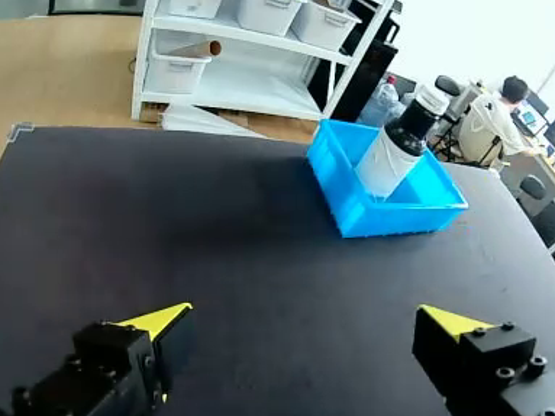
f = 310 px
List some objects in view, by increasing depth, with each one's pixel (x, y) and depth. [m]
- black and white bottle: [396, 150], 0.362 m
- blue plastic bin: [428, 200], 0.517 m
- cardboard tube: [209, 48], 1.282 m
- white plastic storage bin: [315, 23], 1.333 m
- white plastic storage bin: [173, 74], 1.339 m
- white metal shelf: [222, 84], 1.652 m

